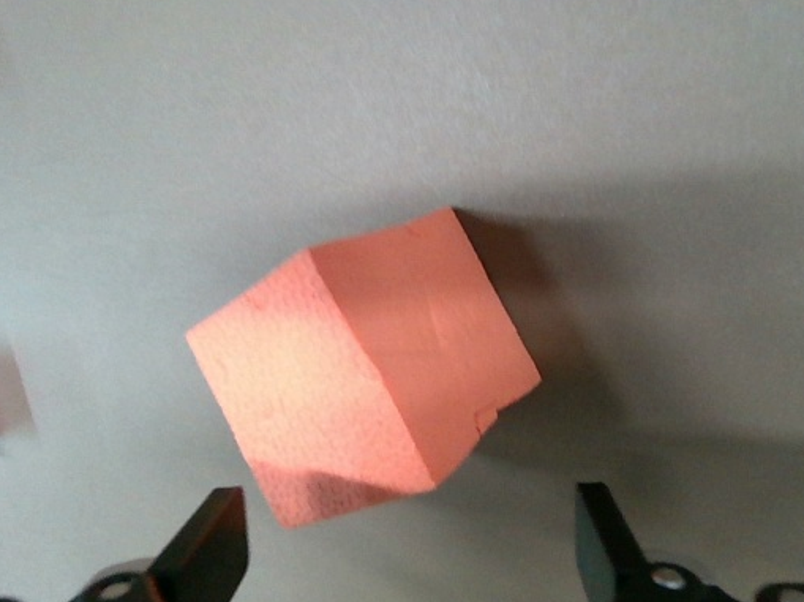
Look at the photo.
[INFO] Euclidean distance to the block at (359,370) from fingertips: 5.3 cm.
